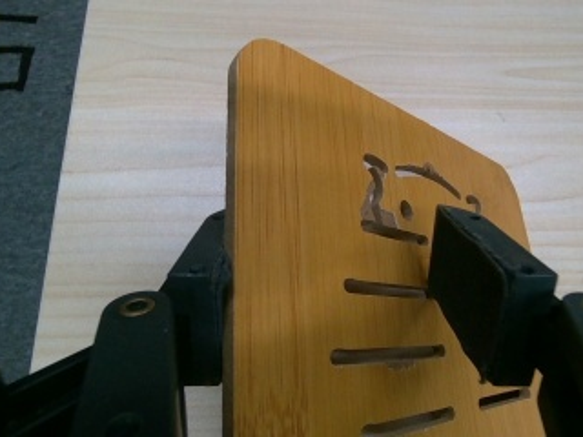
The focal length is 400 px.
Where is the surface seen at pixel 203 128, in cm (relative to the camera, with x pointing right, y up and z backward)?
(-3.8, 3.9, -17.0)

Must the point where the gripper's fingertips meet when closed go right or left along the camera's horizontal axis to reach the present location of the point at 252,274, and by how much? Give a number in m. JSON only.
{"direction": "left", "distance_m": 0.022}

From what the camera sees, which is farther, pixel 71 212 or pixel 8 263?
pixel 8 263

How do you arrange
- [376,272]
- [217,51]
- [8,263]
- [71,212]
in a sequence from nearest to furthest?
[376,272], [71,212], [217,51], [8,263]

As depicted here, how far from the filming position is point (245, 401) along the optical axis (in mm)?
67

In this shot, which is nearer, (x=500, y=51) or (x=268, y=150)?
(x=268, y=150)

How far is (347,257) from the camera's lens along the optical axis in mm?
90

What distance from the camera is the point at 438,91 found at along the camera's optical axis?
187 millimetres

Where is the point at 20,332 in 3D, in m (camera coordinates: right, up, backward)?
(-0.455, -0.192, -0.677)

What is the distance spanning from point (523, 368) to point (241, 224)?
6.0 cm

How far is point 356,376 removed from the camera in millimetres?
82

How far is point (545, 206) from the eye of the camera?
0.563 ft

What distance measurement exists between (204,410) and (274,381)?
65mm

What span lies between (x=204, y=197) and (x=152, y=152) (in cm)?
3.0

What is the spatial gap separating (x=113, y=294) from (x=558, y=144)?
20.6 centimetres

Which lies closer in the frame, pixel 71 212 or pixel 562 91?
pixel 71 212

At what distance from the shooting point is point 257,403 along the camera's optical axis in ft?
0.224

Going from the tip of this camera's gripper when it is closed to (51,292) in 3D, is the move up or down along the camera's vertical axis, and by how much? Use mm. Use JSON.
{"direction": "down", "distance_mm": 20}

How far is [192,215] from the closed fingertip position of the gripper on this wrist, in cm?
7.0

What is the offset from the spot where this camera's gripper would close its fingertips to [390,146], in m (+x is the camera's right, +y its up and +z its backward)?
(0.014, 0.027, -0.002)

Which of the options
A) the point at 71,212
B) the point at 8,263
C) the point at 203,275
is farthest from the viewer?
the point at 8,263

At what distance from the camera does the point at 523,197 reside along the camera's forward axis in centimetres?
17.2

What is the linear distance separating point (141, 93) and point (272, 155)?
0.114m

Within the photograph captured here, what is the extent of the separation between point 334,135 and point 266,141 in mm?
20

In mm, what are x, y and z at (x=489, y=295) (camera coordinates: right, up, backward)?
(38, -15, -74)

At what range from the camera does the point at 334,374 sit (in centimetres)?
7.9

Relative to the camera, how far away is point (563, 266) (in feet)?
0.533
